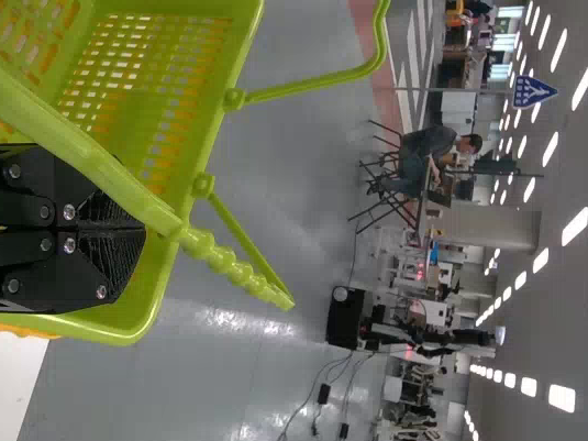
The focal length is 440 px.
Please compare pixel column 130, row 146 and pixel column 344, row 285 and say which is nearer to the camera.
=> pixel column 130, row 146
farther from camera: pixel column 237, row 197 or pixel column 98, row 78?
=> pixel column 237, row 197
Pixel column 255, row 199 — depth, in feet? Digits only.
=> 8
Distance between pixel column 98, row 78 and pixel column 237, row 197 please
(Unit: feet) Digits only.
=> 6
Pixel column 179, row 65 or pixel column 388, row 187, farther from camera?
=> pixel column 388, row 187
